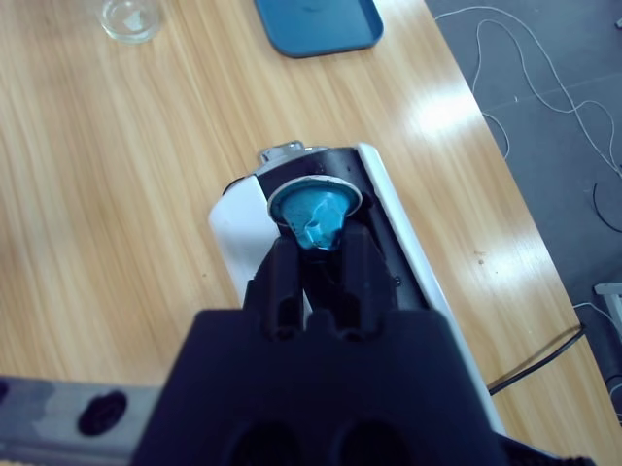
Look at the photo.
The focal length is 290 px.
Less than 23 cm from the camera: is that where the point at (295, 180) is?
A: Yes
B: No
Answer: A: Yes
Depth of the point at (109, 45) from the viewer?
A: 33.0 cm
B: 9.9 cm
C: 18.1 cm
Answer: A: 33.0 cm
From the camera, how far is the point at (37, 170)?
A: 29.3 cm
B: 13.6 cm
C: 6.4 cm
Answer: A: 29.3 cm
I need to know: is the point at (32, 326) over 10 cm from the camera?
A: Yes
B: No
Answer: A: Yes
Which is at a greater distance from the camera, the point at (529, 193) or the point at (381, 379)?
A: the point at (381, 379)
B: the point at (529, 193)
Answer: B: the point at (529, 193)
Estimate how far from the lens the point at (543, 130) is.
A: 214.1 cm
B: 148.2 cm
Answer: B: 148.2 cm
